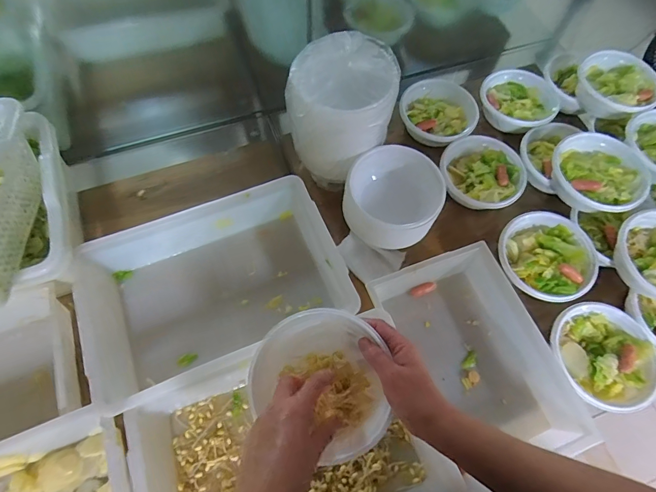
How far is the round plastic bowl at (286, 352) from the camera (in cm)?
44.4
